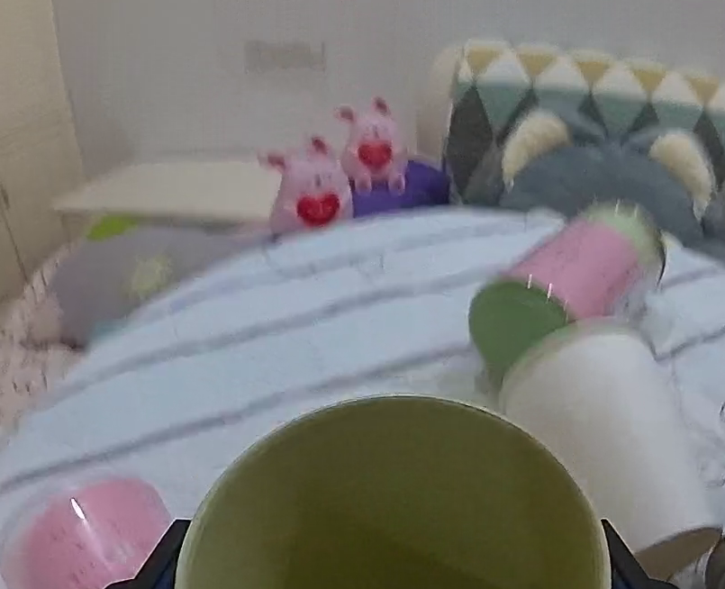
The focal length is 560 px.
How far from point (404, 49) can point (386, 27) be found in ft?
0.216

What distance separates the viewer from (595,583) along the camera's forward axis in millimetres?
78

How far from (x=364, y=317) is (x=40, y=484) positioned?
20.4cm

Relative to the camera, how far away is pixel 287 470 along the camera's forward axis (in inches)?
4.30

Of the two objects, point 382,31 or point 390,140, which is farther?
point 382,31

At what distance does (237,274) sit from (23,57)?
167.9cm

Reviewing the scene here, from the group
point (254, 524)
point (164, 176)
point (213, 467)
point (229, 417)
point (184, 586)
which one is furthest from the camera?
point (164, 176)

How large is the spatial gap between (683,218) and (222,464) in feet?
2.575

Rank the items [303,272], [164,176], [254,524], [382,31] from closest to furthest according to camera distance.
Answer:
[254,524], [303,272], [382,31], [164,176]

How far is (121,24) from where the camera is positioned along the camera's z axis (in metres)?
1.434

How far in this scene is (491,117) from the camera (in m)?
0.968

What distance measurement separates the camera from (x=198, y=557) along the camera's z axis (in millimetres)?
87

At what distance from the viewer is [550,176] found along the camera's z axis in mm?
835

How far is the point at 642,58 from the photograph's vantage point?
939 millimetres

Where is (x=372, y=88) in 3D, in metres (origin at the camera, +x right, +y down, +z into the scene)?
(0.019, -0.486, 1.244)

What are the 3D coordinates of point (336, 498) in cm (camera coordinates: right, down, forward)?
(-0.6, 4.5, 11.7)

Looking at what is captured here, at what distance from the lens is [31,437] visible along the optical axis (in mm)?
258

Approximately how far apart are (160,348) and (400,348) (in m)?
0.143

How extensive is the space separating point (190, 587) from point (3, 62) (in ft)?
6.292

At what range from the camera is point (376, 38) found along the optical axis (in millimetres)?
1172

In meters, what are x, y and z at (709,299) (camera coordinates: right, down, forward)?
(0.236, -0.004, 0.327)

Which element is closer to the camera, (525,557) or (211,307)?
(525,557)

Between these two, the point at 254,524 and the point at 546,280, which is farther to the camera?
the point at 546,280
